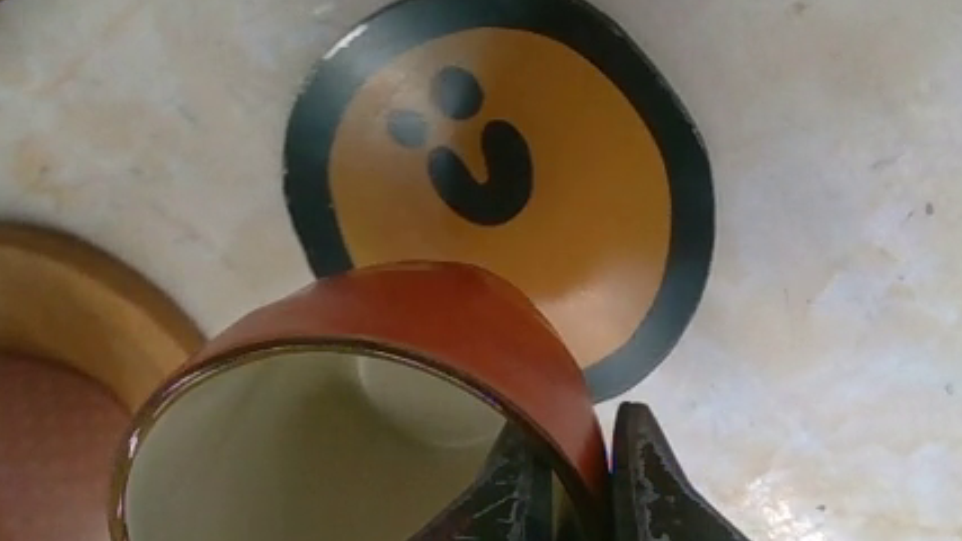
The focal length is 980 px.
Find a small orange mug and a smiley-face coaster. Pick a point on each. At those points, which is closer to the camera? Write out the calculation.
Small orange mug: pixel (406, 303), depth ≈ 12.8 cm
Smiley-face coaster: pixel (501, 167), depth ≈ 17.8 cm
Depths: 12.8 < 17.8
Closer: small orange mug
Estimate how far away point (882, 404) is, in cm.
19.4
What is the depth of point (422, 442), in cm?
15.9
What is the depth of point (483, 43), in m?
0.166
